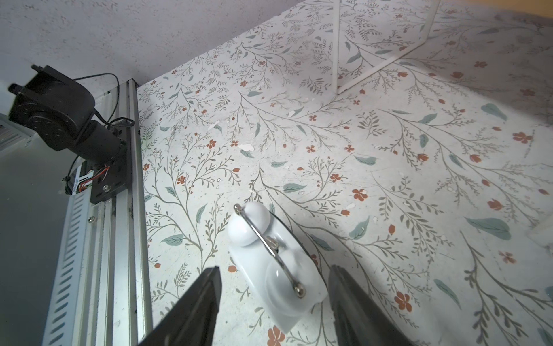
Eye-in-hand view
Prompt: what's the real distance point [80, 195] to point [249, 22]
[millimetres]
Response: ~643 millimetres

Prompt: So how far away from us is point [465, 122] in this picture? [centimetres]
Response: ~26.2 centimetres

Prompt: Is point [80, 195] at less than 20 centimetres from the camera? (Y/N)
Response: N

